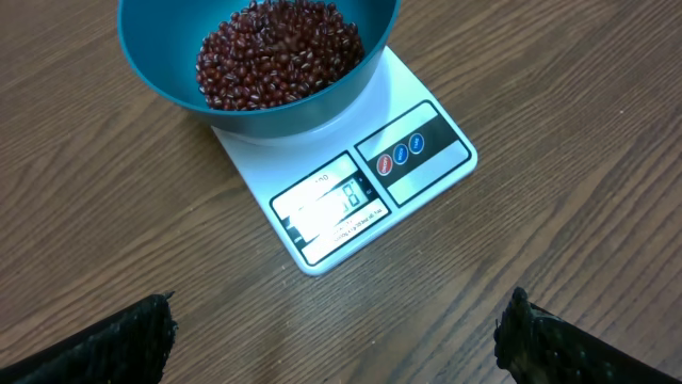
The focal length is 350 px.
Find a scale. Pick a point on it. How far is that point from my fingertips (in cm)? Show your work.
Where the fingertips would meet: pixel (339, 315), depth ≈ 9.5 cm
Scale: pixel (339, 179), depth ≈ 24.9 cm
Forward = object depth − fingertip depth = 24.9 − 9.5 = 15.4 cm
Right of the fingertips ≈ -0.1 cm
Down from the fingertips ≈ -4.3 cm
Total distance = √(forward² + right² + down²) = √(15.4² + (-0.1)² + (-4.3)²) = 16.0 cm
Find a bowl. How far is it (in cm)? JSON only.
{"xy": [164, 26], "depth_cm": 23.5}
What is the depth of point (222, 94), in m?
0.237
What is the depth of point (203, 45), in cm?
26.0
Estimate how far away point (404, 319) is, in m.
0.233
